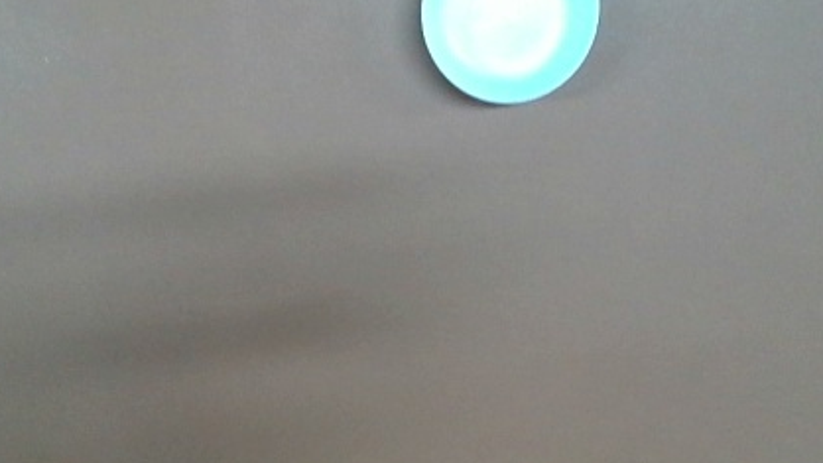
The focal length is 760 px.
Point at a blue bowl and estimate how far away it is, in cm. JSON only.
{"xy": [510, 12], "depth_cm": 54.8}
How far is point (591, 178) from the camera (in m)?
0.581
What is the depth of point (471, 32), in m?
0.552
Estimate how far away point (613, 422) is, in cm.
63.4
